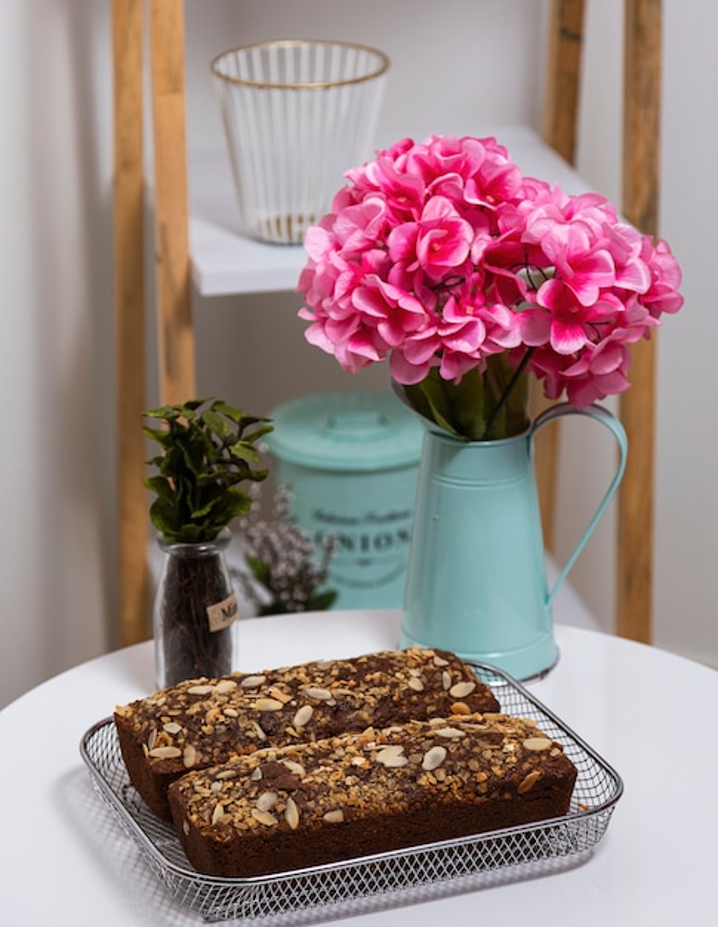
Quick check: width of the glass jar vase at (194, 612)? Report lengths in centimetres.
roughly 5 cm
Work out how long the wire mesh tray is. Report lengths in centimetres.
roughly 27 cm
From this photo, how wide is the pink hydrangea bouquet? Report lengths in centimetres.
roughly 22 cm
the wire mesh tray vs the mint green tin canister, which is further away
the mint green tin canister
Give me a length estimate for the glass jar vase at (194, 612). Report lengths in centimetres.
roughly 9 cm
